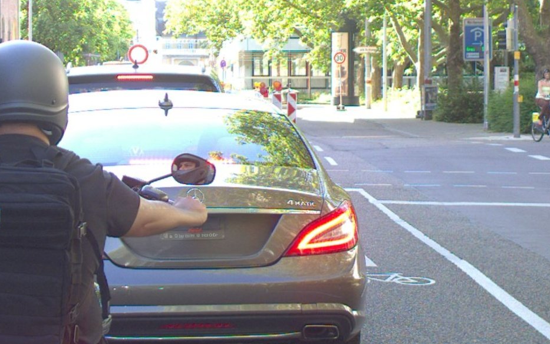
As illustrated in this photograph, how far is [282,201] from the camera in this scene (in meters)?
9.28

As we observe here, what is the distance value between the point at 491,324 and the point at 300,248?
3625 millimetres

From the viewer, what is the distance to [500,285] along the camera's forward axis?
15.1m

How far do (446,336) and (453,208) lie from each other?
39.7 feet

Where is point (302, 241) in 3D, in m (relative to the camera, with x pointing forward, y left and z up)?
(9.24, -0.13, -0.31)

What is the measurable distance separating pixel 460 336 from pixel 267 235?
325 centimetres

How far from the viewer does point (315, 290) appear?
921 centimetres

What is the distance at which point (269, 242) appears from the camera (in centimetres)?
909

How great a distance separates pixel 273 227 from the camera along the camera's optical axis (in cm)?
929

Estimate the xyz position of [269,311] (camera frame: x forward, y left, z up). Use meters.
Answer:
(9.11, 0.02, -0.62)

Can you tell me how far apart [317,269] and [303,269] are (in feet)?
0.28

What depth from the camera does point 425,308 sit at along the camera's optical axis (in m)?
13.5

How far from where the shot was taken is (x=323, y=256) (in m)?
9.26

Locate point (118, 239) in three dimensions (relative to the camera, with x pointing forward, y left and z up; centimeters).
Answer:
(516, 40, -17)

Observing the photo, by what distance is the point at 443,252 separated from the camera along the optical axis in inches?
704

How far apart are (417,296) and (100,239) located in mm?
9231

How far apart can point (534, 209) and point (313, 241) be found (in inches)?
597

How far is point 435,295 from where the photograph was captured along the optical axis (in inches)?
561
